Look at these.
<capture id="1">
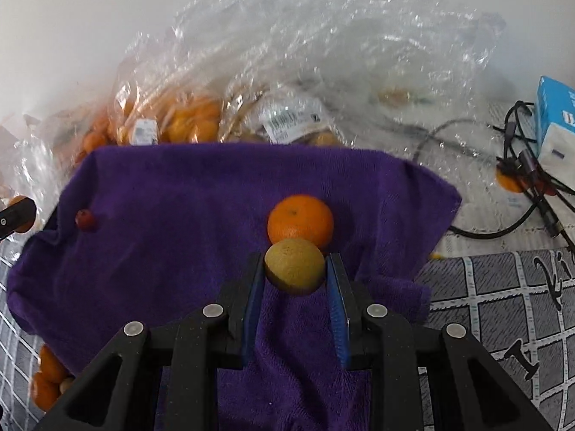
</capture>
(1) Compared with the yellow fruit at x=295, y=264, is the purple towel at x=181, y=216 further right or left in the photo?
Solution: left
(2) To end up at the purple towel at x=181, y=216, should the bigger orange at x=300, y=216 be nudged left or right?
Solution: left
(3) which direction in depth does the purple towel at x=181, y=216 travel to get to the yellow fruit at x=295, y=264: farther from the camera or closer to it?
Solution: closer
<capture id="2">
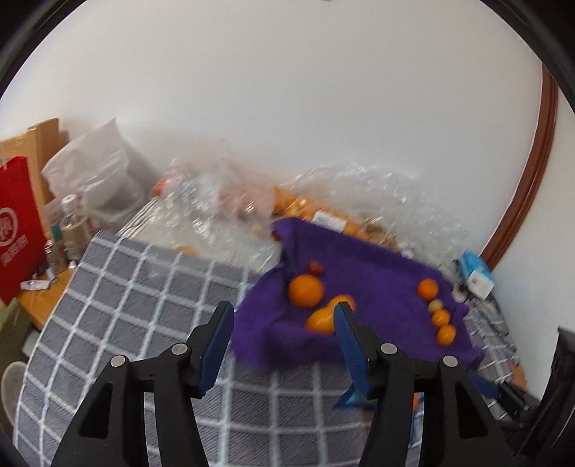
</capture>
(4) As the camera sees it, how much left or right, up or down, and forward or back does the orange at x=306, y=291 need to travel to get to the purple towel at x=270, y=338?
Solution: 3.6 cm to the left, 2.8 cm down, 6.6 cm back
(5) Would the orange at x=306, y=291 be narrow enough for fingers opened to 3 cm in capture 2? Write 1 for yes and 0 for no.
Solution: 0
